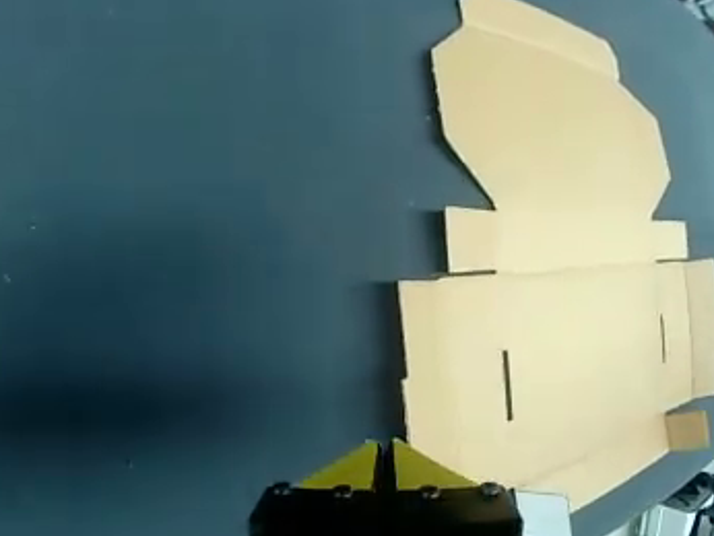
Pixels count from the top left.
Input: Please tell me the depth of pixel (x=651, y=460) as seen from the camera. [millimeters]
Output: 290 millimeters
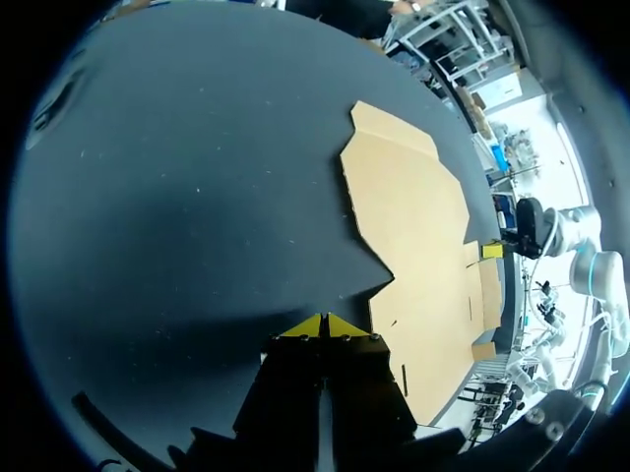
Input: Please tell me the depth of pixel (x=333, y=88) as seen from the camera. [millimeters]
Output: 178 millimeters
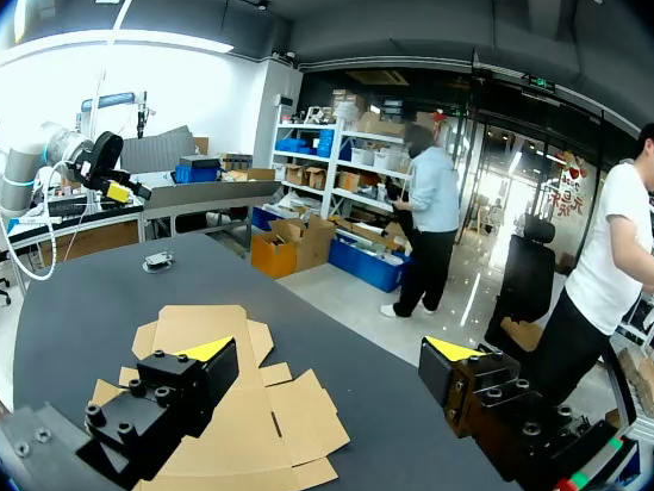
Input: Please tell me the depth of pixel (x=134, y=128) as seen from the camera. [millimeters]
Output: 2123 millimeters
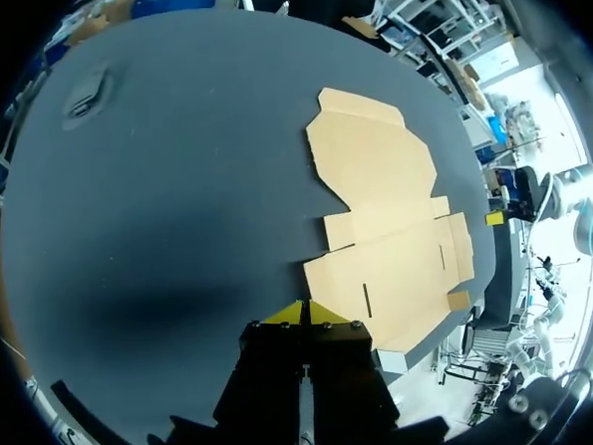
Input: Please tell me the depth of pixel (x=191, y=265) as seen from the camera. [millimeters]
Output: 166 millimeters
